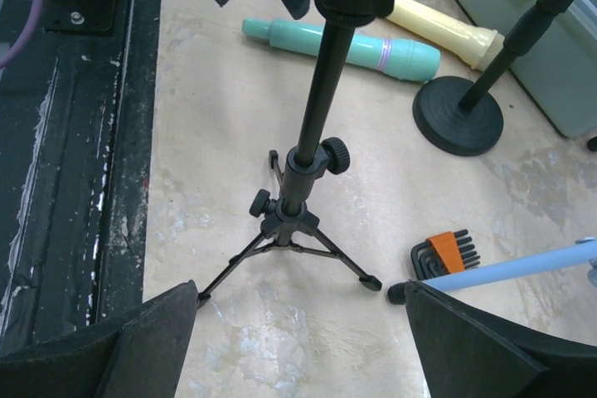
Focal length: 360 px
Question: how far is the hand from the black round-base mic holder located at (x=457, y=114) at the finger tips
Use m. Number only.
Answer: 0.349

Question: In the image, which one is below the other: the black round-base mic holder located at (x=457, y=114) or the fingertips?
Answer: The fingertips

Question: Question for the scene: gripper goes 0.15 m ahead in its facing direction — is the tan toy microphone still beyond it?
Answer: Yep

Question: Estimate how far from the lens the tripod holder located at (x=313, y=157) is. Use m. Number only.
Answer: 0.190

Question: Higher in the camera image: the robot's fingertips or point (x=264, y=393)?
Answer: The robot's fingertips

